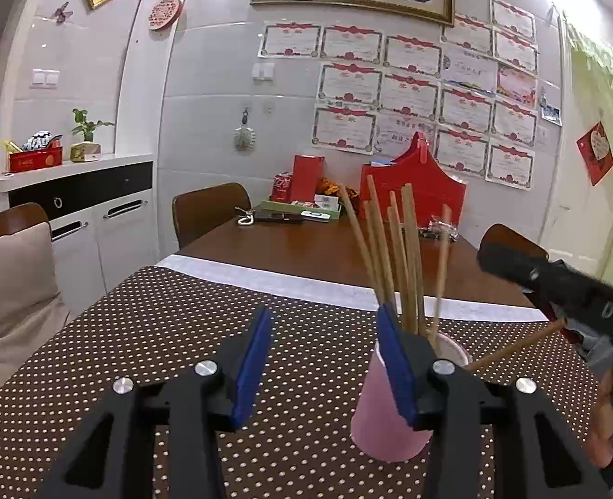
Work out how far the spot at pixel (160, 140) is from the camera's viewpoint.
~1.329m
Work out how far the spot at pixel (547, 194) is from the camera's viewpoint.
~1.065m
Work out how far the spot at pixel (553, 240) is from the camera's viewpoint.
~1.201m
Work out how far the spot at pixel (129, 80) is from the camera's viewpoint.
~1.202m
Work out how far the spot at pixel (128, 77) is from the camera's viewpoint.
~1.197m
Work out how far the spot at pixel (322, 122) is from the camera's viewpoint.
~1.179m
